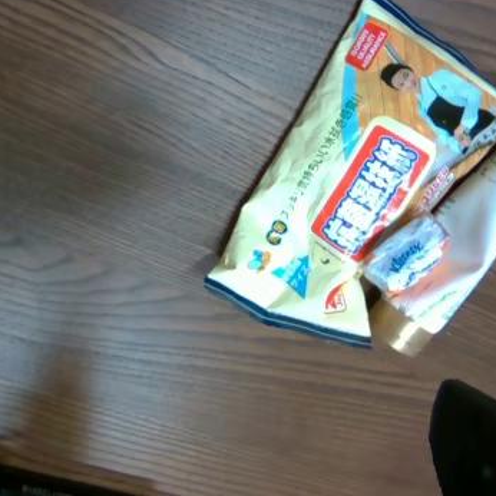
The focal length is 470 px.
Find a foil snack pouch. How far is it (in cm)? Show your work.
Location: (404, 118)
Edges: (274, 324), (448, 46)
Apparent size = √((448 - 274)² + (324 - 46)²) = 328 px
Real size ≈ 23.4 cm
Depth = focal length × real size / apparent size = 470 × 23.4 / 328 = 33.5 cm
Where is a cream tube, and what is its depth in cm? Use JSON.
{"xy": [478, 214], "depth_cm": 33.3}
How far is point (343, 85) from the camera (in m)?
0.319
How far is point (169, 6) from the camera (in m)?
0.298
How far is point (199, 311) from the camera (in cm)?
37.2
